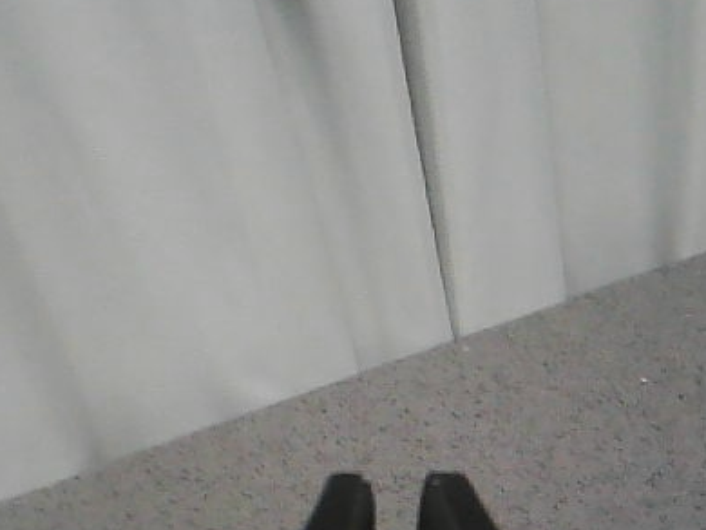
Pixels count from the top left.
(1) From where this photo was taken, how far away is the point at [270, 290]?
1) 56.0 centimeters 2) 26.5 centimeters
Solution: 1
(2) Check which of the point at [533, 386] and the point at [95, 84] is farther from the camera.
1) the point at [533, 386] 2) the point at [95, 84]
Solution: 1
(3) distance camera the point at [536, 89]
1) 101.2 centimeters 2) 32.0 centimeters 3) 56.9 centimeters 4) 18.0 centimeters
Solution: 3
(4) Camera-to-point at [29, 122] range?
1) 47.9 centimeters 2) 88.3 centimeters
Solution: 1
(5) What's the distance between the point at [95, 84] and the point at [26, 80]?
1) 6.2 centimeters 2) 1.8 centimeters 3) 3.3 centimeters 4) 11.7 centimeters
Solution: 3
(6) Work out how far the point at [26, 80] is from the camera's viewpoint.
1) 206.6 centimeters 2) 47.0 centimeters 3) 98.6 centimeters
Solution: 2
